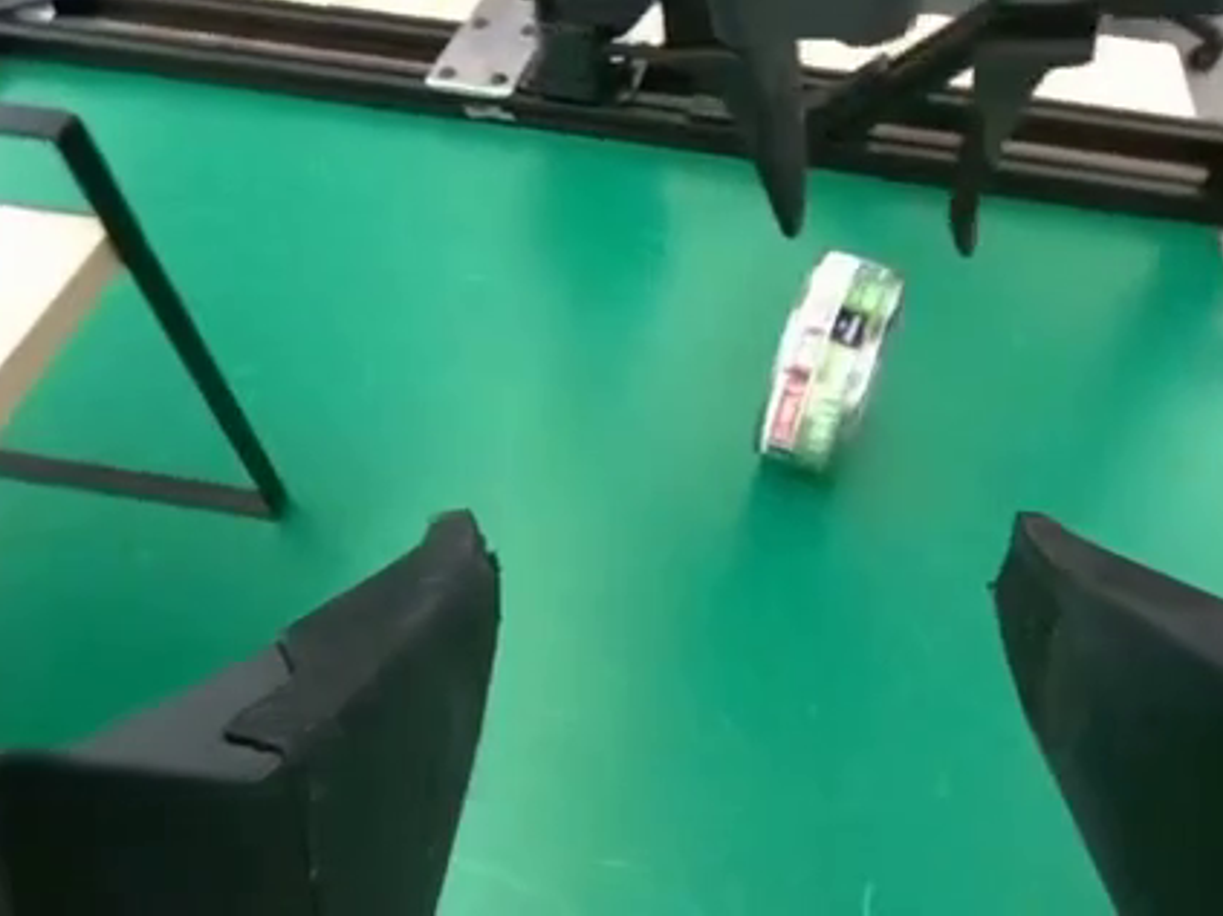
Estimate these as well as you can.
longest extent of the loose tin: 8 cm
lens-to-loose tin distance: 34 cm
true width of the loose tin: 4 cm
